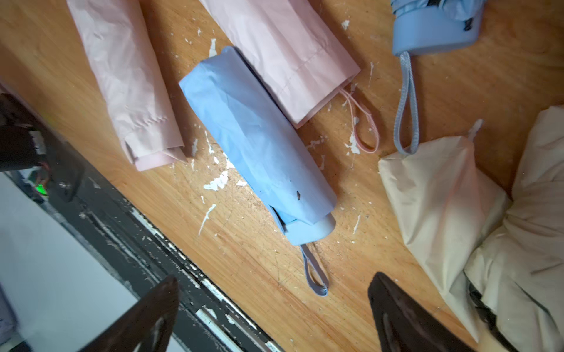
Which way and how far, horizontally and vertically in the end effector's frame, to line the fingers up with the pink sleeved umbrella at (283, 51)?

0.5 cm to the right; 9.7 cm up

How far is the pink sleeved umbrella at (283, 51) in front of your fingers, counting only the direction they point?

approximately 11.5 cm

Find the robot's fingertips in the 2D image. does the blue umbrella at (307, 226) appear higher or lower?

higher

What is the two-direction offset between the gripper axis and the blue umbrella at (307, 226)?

2.5 cm to the right; 2.3 cm down

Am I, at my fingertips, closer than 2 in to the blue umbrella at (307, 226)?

no

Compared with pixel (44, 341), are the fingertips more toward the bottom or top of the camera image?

top

